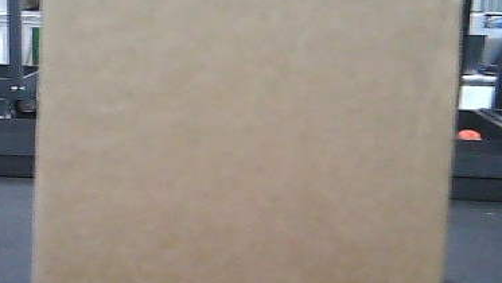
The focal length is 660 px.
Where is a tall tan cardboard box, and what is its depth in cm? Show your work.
Pixel: (252, 16)
Endpoints: (38, 161), (447, 174)
Span in the image = √((447 − 38)² + (174 − 161)²) = 409 px
Real span ≈ 5.3 cm
Depth = focal length × real span / span in the image = 660 × 5.3 / 409 = 8.6 cm
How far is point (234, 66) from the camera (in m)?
0.083
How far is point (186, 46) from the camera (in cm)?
8.3
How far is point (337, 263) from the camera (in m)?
0.087
